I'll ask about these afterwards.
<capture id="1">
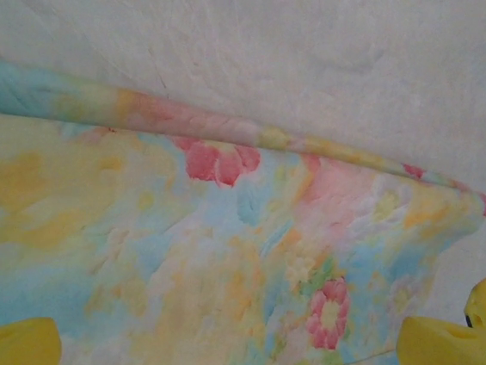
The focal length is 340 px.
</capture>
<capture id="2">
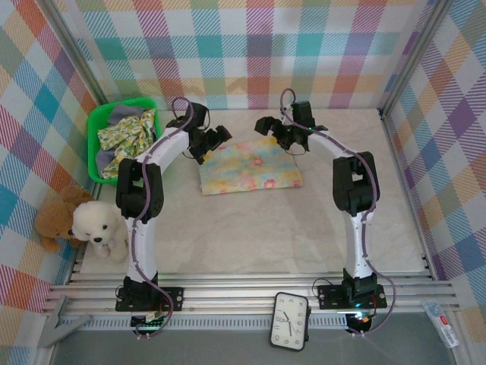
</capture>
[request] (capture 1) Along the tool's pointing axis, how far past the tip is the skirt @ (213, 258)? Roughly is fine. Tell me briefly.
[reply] Looks like 6 centimeters.
